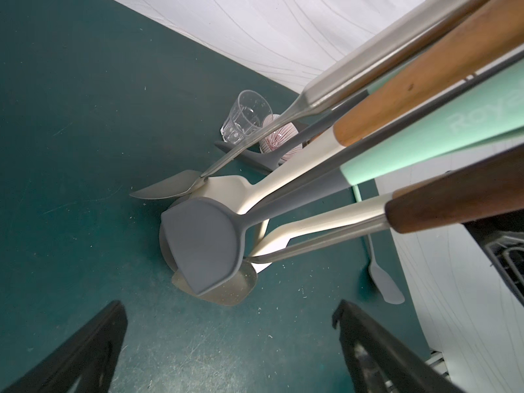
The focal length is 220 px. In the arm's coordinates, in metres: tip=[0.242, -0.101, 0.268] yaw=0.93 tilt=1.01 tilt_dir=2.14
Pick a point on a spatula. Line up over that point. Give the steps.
Spatula: at (435, 17)
Going straight down, the gripper lands at: (136, 306)
Gap right in the picture ≈ 0.043 m
Gap up in the picture ≈ 0.102 m
Picture right, in the arm's axes = (cos(yaw), sin(yaw)) = (cos(0.93), sin(0.93)) = (0.598, 0.802)
Picture up, in the arm's axes = (-sin(yaw), cos(yaw)) = (-0.802, 0.598)
Move = gap right * picture right + gap up * picture up = 0.043 * (0.598, 0.802) + 0.102 * (-0.802, 0.598) = (-0.056, 0.095) m
New position = tip + move = (0.242, -0.101) + (-0.056, 0.095) = (0.186, -0.006) m
Length of the move = sqrt((-0.056)^2 + 0.095^2) = 0.110 m
Lined up to begin with (within 0.02 m)? 0.110 >= 0.02, so no
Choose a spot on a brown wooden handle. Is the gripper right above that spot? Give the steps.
Brown wooden handle: at (411, 87)
Going straight down, the gripper lands at: (136, 306)
Gap right in the picture ≈ 0.042 m
Gap up in the picture ≈ 0.079 m
Picture right, in the arm's axes = (cos(yaw), sin(yaw)) = (cos(0.93), sin(0.93)) = (0.598, 0.802)
Picture up, in the arm's axes = (-sin(yaw), cos(yaw)) = (-0.802, 0.598)
Move = gap right * picture right + gap up * picture up = 0.042 * (0.598, 0.802) + 0.079 * (-0.802, 0.598) = (-0.038, 0.081) m
New position = tip + move = (0.242, -0.101) + (-0.038, 0.081) = (0.204, -0.020) m
Length of the move = sqrt((-0.038)^2 + 0.081^2) = 0.089 m
Lined up (within 0.02 m)? 0.089 >= 0.02, so no
